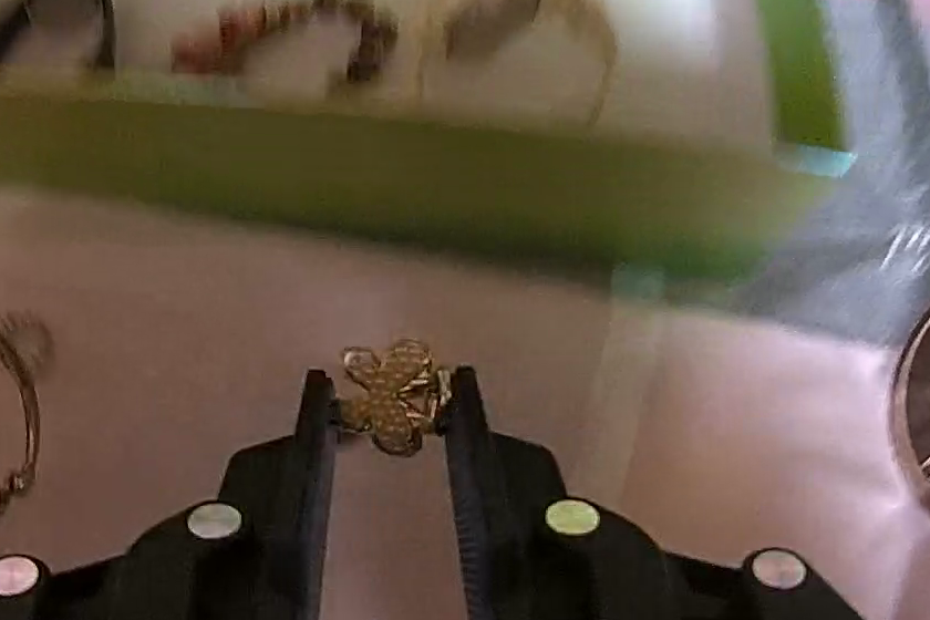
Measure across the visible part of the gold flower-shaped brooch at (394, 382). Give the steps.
True size ≈ 2.1 cm
Opposite edges: (390, 455), (397, 340)
Size in pixels = √((397 − 390)² + (455 − 340)²) = 115 px
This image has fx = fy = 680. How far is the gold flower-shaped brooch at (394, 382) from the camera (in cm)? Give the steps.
Distance from the camera = focal length × true size / size in pixels = 680 × 2.1 / 115 = 12.4 cm
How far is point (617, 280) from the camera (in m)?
0.190
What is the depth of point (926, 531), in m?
0.141
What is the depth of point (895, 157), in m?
0.197
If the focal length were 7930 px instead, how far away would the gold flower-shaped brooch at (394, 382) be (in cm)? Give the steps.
Distance from the camera = focal length × true size / size in pixels = 7930 × 2.1 / 115 = 144.8 cm
